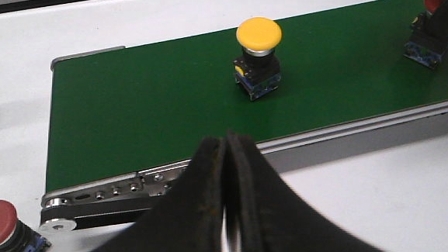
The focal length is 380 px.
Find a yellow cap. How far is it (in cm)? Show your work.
Location: (259, 33)
Opposite edges: (236, 34), (281, 34)
Apparent size = 281 − 236 = 45 px
Actual size ≈ 3.7 cm
Distance from the camera = focal length × actual size / apparent size = 380 × 3.7 / 45 = 31.2 cm
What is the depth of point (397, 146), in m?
0.403
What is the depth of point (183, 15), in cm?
55.1
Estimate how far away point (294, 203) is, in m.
0.077
